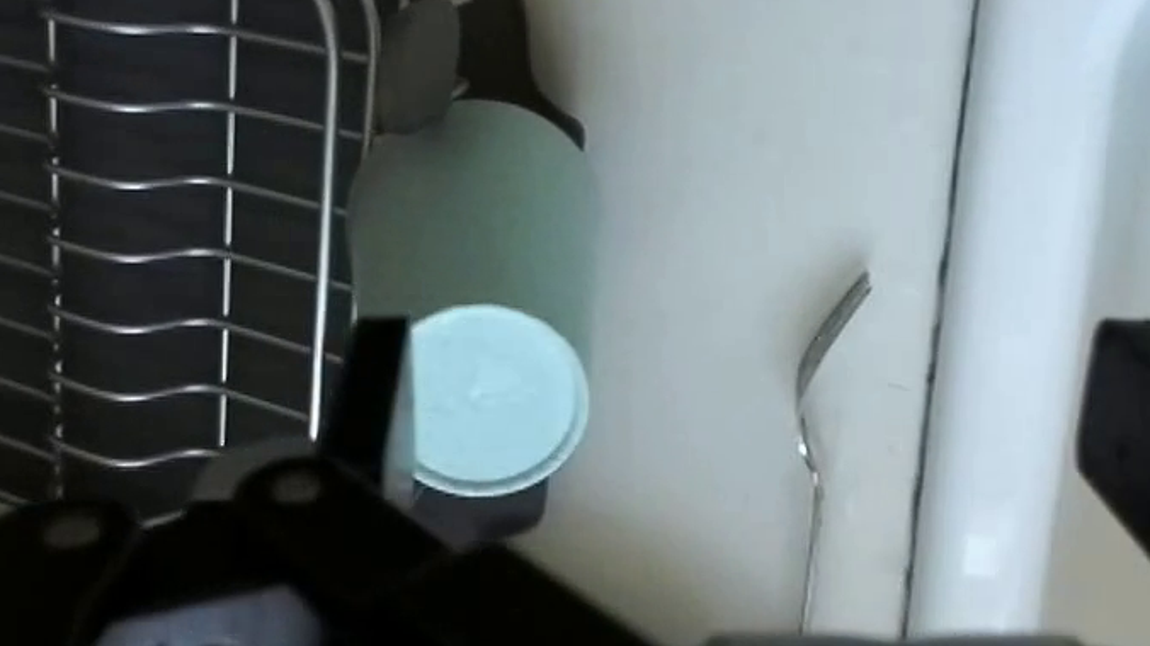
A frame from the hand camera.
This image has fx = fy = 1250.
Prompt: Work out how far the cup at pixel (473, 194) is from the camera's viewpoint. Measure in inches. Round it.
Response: Approximately 14 inches

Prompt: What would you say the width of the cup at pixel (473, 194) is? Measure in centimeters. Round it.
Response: Approximately 6 centimeters

